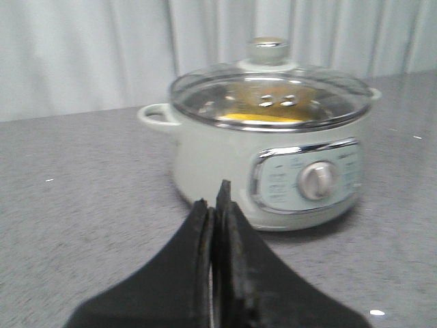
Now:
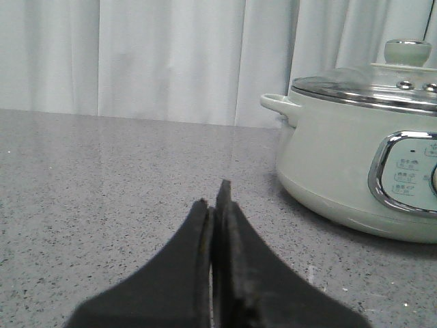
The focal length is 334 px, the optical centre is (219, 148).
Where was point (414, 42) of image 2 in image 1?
[273, 44]
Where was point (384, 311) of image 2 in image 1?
hidden
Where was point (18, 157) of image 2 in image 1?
out of view
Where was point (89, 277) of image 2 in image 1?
out of view
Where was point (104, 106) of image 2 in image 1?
out of view
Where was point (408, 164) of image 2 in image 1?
[277, 177]
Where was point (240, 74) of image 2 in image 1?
[123, 52]
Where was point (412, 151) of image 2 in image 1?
[278, 166]
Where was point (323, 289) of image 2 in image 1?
hidden
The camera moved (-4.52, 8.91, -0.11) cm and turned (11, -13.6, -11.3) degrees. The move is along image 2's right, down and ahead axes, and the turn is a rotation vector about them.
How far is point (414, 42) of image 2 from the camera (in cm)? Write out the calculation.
Same point in image 1: (273, 44)
Lens distortion: small
With the camera's turn undone = (273, 44) rotated by (-11, 13.6, 11.3) degrees = (369, 127)
Disparity in y = 127 − 42 = 85 px
Pixels from centre = 127 − 148 = -21 px
Depth = (focal length × move down − pixels from centre × move ahead) / disparity = (334 × 8.91 − (-21) × (-0.11)) / 85 = (2975.94 − 2.31) / 85 = 2973.63 / 85 = 35.0 cm
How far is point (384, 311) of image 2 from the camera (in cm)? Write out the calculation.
Same point in image 1: hidden, so can't triangulate
Depth ≈ 24.1 cm
